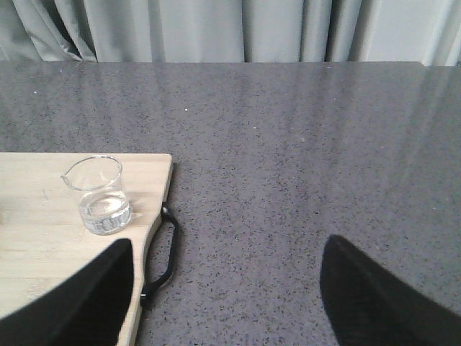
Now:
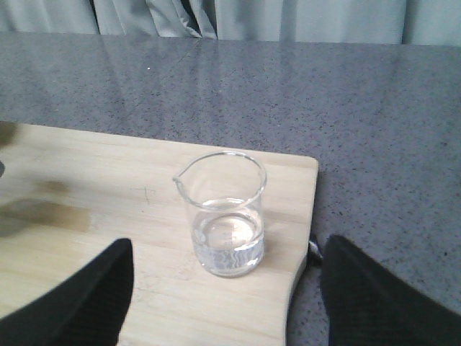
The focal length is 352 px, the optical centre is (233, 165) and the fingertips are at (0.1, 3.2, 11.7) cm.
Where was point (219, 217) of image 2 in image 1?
[99, 199]
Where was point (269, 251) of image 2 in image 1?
[135, 216]
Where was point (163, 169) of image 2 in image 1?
[56, 174]
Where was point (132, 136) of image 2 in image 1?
[27, 152]
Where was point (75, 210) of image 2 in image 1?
out of view
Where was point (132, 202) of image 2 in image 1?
[34, 200]
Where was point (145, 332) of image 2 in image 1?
[54, 272]
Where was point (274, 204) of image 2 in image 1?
[140, 187]
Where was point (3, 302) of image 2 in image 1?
out of view
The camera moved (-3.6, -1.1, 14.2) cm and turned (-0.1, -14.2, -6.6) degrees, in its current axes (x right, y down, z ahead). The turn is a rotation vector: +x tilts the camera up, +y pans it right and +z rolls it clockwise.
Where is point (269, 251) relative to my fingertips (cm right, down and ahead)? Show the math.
In image 1: (135, 216)
Lens distortion: small
Corrected for the turn = (135, 216) rotated by (0.1, 14.2, 6.6) degrees = (220, 207)
Shift in x = 220 - 269 = -49 px
Pixels from centre = 220 - 233 = -13 px
Depth = (focal length * move right - pixels from centre * move ahead) / shift = (352 * (-3.6) - (-13) * 14.2) / (-49) = (-1267.2 - (-184.6)) / (-49) = -1082.6 / (-49) = 22.1 cm
Right of the camera = (x - centre x) * depth / focal length = (269 - 233) * 22.1 / 352 = 2.3 cm
Down from the camera = (y - centre y) * depth / focal length = (251 - 165) * 22.1 / 352 = 5.4 cm
Offset = (right, down, depth) - fingertips = (2.3, 5.4, 22.1) - (0.1, 3.2, 11.7) = (2.2, 2.2, 10.4) cm
Between the fingers? no
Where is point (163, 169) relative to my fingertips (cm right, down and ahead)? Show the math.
In image 1: (56, 174)
Lens distortion: small
Corrected for the turn = (56, 174) rotated by (0.1, 14.2, 6.6) degrees = (155, 159)
Shift in y = 159 - 169 = -10 px
Pixels from centre = 159 - 165 = -6 px
Depth = (focal length * move down - pixels from centre * move ahead) / shift = (352 * (-1.1) - (-6) * 14.2) / (-10) = (-387.2 - (-85.2)) / (-10) = -302 / (-10) = 30.2 cm
Right of the camera = (x - centre x) * depth / focal length = (163 - 233) * 30.2 / 352 = -6.0 cm
Down from the camera = (y - centre y) * depth / focal length = (169 - 165) * 30.2 / 352 = 0.3 cm
Offset = (right, down, depth) - fingertips = (-6.0, 0.3, 30.2) - (0.1, 3.2, 11.7) = (-6.1, -2.9, 18.5) cm
Between the fingers? no
